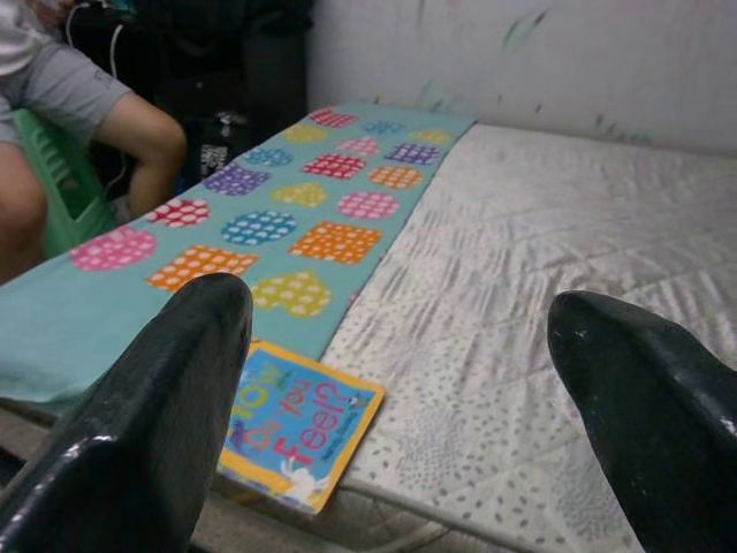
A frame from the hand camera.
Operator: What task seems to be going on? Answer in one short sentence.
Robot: The gripper seems to be moving in to pick up a children's book from the bed.
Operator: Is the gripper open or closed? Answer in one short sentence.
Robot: The gripper is open.
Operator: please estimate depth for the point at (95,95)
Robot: 107.1cm
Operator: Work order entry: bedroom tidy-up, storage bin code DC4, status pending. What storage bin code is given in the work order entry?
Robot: The storage bin code is DC4.
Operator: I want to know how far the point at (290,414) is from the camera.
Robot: 49.5cm
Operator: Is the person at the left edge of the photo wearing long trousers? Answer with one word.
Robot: No
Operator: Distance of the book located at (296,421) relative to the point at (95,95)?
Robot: 98.7cm
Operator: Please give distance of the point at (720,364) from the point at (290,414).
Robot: 46.9cm
